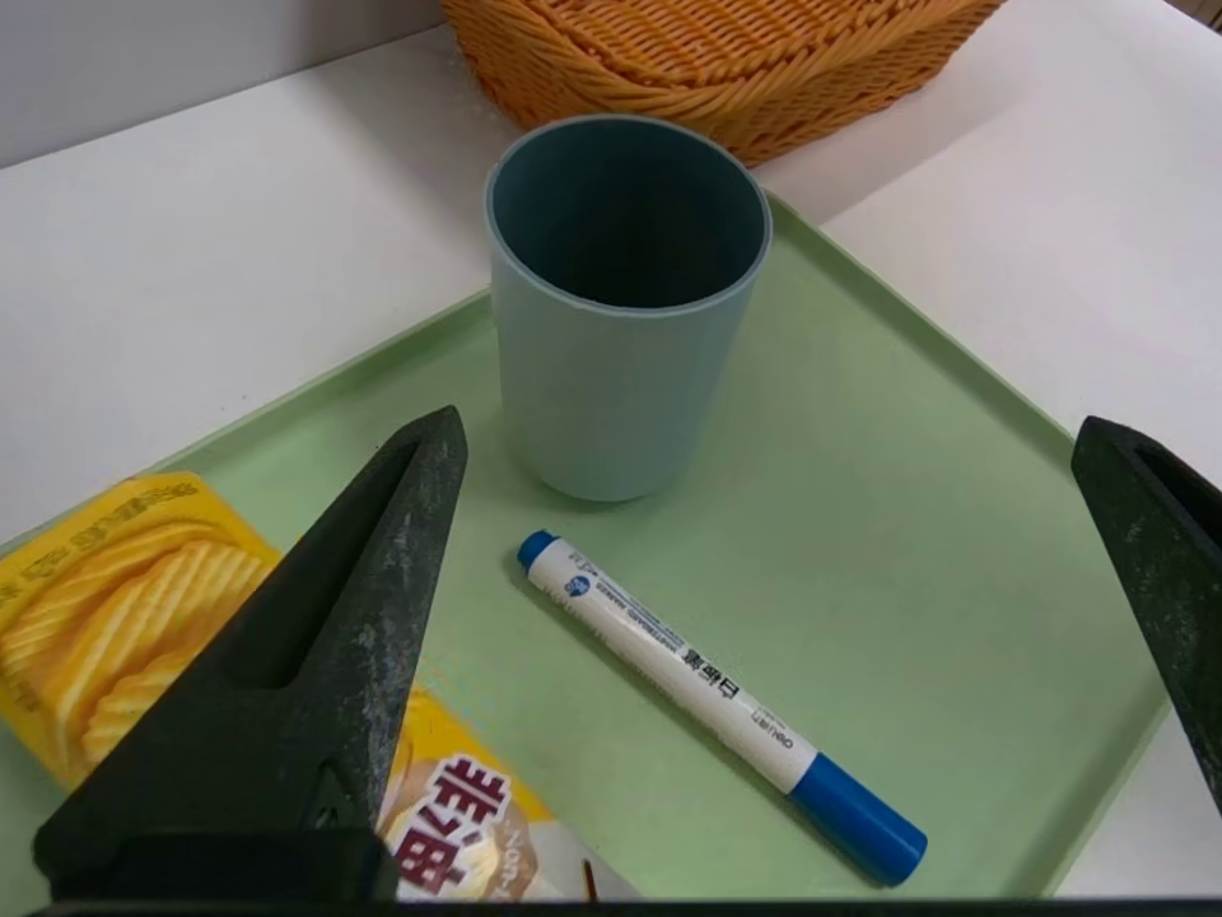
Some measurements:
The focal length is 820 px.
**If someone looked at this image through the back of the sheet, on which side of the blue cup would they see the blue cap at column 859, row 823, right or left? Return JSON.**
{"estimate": "left"}

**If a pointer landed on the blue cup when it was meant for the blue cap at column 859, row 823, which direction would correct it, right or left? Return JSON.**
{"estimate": "right"}

